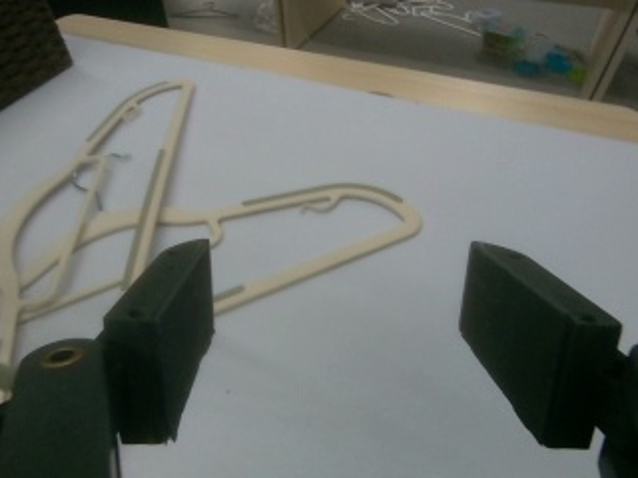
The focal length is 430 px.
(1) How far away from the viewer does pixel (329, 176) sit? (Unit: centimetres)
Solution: Somewhere near 35.4 cm.
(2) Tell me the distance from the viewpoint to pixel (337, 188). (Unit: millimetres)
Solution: Somewhere near 340 mm.
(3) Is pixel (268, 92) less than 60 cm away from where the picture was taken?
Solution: yes
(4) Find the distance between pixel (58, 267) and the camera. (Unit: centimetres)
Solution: Depth: 29.3 cm.
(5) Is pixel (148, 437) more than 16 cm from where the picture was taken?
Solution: no
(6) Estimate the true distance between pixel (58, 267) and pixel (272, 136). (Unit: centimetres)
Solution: 20.5 cm or so.
